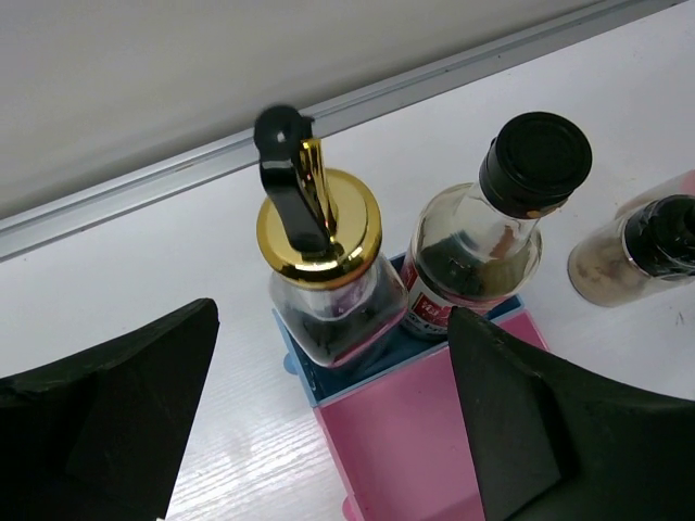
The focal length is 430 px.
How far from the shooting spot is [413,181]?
1.362 ft

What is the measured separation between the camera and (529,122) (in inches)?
5.52

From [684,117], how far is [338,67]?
0.359 m

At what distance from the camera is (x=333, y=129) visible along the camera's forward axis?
0.440 metres

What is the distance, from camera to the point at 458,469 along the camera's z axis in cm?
33.6

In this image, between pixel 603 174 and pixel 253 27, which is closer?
pixel 253 27

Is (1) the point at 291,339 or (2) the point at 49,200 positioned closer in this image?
(1) the point at 291,339

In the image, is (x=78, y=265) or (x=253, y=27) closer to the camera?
(x=253, y=27)

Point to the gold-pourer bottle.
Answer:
(319,251)

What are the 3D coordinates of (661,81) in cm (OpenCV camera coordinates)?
(33.4, -19.4, 44.8)

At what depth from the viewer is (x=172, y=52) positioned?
1.103 ft

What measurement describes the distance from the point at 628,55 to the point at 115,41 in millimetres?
502

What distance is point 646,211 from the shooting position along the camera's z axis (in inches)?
11.49

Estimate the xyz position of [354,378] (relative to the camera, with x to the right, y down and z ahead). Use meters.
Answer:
(0.005, 0.084, 0.314)

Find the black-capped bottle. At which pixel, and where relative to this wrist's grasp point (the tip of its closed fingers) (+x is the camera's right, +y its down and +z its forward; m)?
[479, 251], offset (0.065, -0.023, 0.040)

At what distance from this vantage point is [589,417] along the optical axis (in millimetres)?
62

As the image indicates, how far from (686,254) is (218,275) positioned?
1.171 ft

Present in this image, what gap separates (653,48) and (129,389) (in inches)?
23.34

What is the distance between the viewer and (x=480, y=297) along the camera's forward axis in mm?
210
